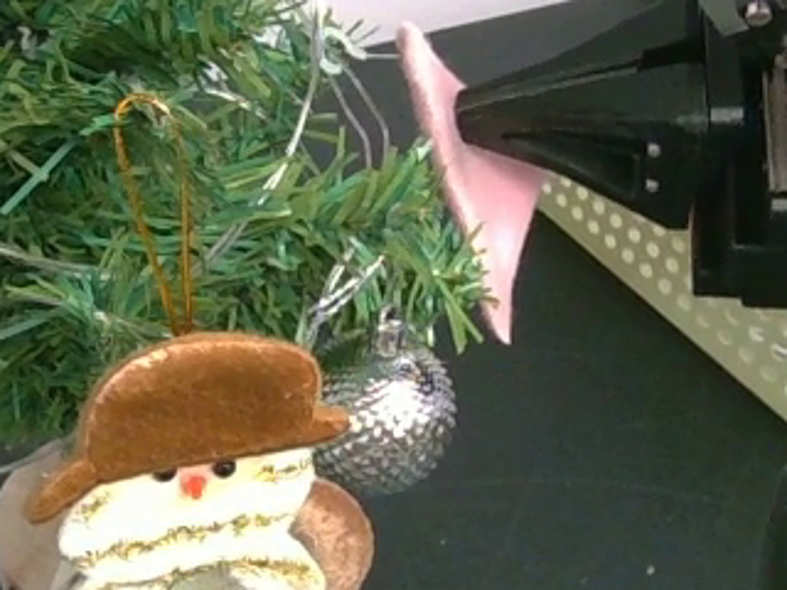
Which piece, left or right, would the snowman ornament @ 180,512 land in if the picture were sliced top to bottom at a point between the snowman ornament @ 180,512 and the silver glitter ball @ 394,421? left
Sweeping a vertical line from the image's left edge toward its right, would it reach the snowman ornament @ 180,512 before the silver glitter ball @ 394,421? yes
